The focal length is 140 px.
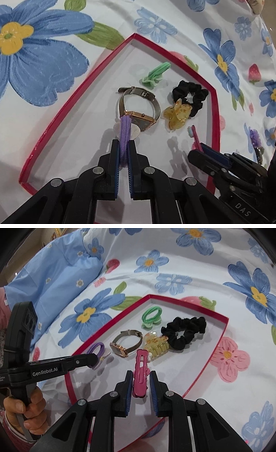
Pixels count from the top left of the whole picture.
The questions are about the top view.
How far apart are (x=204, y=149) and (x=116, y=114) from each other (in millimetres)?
124

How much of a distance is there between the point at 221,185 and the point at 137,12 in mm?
346

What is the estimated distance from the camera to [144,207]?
128mm

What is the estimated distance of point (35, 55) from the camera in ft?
0.416

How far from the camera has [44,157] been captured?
0.099 metres

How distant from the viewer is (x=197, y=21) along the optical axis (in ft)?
1.141

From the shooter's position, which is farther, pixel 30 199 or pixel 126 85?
pixel 126 85

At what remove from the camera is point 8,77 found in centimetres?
9.9

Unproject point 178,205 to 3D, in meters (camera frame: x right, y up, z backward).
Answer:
(0.026, -0.055, -0.064)

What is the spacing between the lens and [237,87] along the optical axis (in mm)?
422

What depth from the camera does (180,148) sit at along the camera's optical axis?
0.187 metres

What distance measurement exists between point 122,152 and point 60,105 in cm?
8.3

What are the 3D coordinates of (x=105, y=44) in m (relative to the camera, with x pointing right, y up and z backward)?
(-0.051, 0.112, -0.200)

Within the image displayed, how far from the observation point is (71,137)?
0.123 metres

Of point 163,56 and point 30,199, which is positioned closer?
point 30,199

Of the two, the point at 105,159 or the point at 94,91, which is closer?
the point at 105,159

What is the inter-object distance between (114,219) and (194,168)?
0.439 ft
